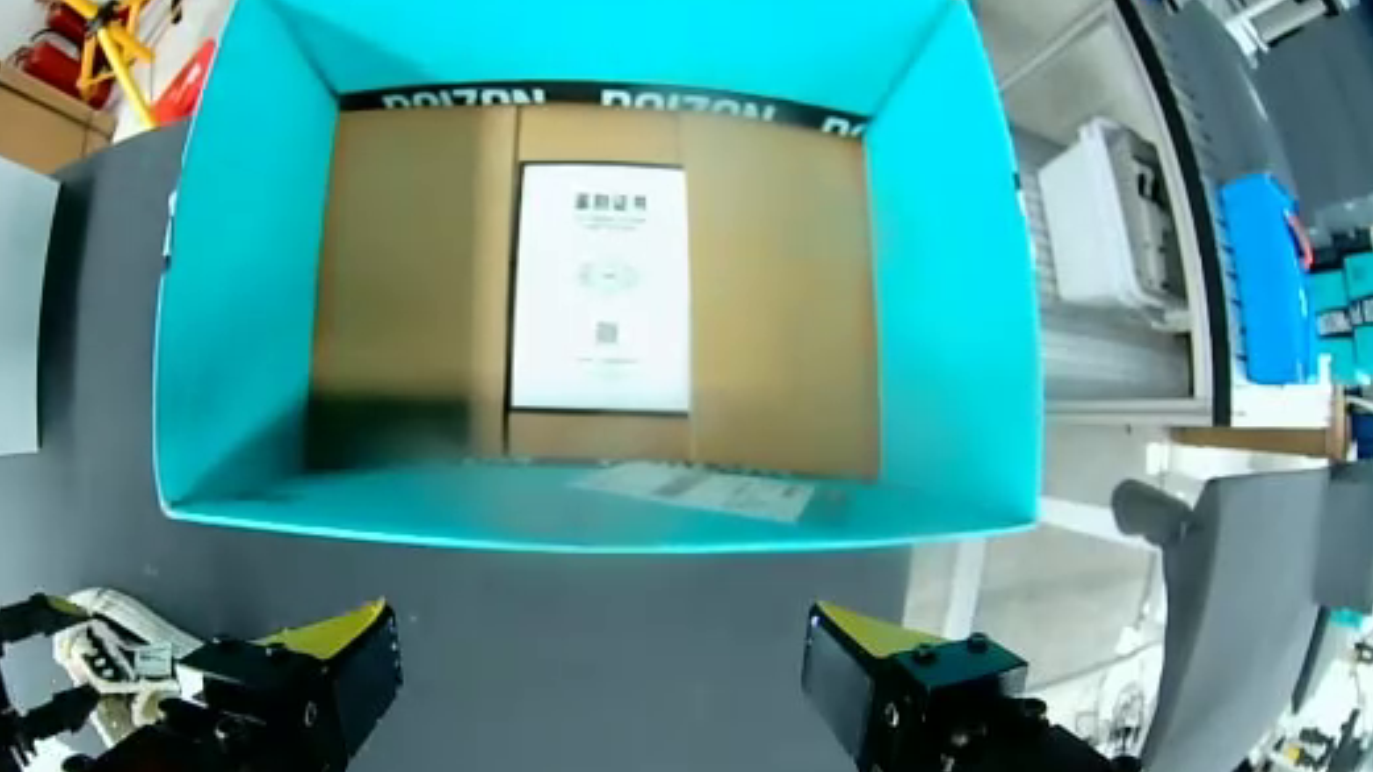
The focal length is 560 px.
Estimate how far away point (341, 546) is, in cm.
34.8
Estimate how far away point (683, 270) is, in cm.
34.6
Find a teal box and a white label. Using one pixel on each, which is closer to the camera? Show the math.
Teal box: at (330, 32), depth ≈ 24.9 cm
White label: at (599, 335), depth ≈ 34.6 cm
Comparison: 24.9 < 34.6
Closer: teal box
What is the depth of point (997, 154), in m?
0.206
